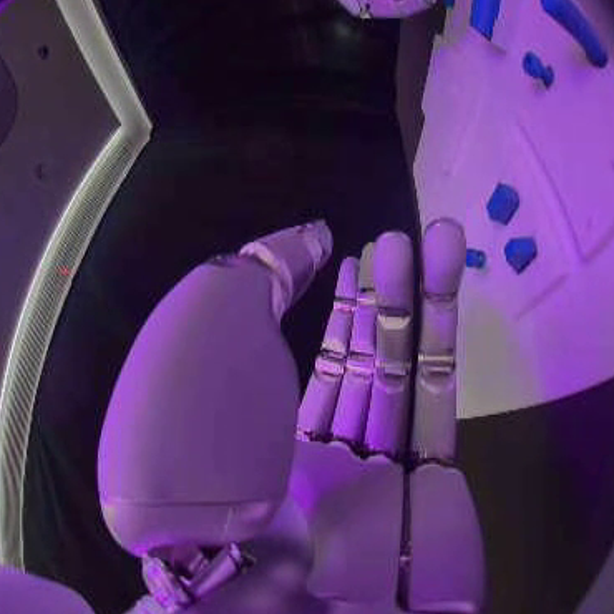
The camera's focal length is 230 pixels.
Where along the depth axis is the surface at <163, 206>, counting from the camera, in m?
Answer:
0.830
How far away from the viewer does the surface at <121, 248> sit, in m?
Answer:
0.805
Where along the depth axis is the surface at <467, 400>, counting from the camera, in m?
Answer:
0.177
From where this photo was taken, how far away is the surface at <107, 302>, in m?
Answer:
0.728
So how far is the surface at <103, 133> from the surface at <467, 400>, in m?
Answer:
1.818
Range to the surface at <181, 135>, in m?
Answer:
0.992
does the surface at <103, 133> exceed 1.8 metres in distance from the camera
Answer:
nope
Range to the surface at <135, 224>, in m?
Answer:
0.833
